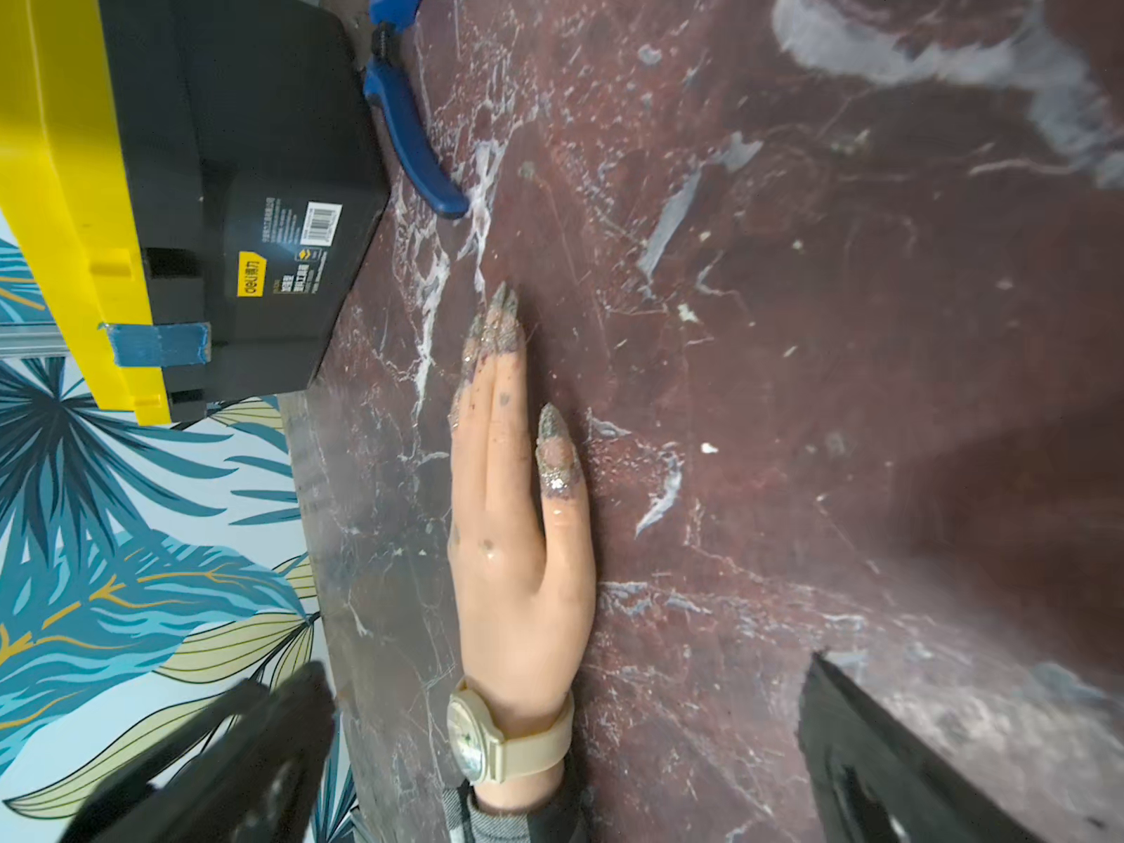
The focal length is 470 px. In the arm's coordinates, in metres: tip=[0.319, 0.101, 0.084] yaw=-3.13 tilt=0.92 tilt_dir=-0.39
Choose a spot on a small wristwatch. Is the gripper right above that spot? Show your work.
Small wristwatch: at (496, 756)
Where the gripper would land: (759, 572)
Gap right in the image ~ -0.078 m
Gap up in the image ~ -0.088 m
Image right, in the arm's axes = (cos(yaw), sin(yaw)) = (cos(-3.13), sin(-3.13)) = (-1.000, -0.012)
Image up, in the arm's axes = (-sin(yaw), cos(yaw)) = (0.012, -1.000)
Move = gap right * image right + gap up * image up = -0.078 * (-1.000, -0.012) + (-0.088) * (0.012, -1.000) = (0.077, 0.089) m
Target = tip + move = (0.319, 0.101) + (0.077, 0.089) = (0.396, 0.190) m
Length of the move = sqrt(0.077**2 + 0.089**2) = 0.118 m
Lined up (within 0.02 m)? 0.118 >= 0.02, so no
